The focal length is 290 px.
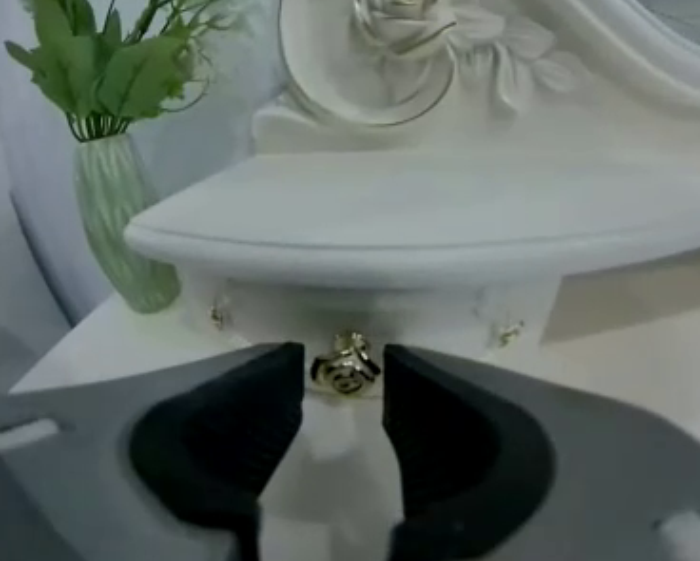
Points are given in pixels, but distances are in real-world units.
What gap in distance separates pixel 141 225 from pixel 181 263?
3.1 cm

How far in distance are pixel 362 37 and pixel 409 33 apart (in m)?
0.033

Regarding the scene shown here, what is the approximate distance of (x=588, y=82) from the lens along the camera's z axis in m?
0.139

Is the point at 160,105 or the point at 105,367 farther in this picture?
the point at 105,367

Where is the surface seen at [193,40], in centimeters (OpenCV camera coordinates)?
(-9.8, -13.9, 12.1)

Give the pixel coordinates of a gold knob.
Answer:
(343, 367)

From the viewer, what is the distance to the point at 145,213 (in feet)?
0.369

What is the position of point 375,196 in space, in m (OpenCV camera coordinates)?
(0.011, -0.036, 0.122)

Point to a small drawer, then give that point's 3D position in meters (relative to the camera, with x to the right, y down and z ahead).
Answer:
(440, 312), at (0.038, 0.014, 0.122)

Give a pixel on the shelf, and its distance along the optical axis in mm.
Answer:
(493, 223), 89 mm

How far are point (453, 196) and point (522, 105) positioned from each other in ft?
0.412

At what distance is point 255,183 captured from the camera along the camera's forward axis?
14.1cm

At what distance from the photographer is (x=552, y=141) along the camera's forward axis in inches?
6.69

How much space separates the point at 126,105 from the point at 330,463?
0.716 ft

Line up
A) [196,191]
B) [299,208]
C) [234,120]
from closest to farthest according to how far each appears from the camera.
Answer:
[299,208] → [196,191] → [234,120]

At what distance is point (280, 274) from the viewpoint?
0.086 m

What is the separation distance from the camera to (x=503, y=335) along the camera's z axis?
13.5cm

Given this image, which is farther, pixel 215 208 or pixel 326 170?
pixel 326 170

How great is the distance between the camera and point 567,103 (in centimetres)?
15.2

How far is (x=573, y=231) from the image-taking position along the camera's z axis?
8.0 cm
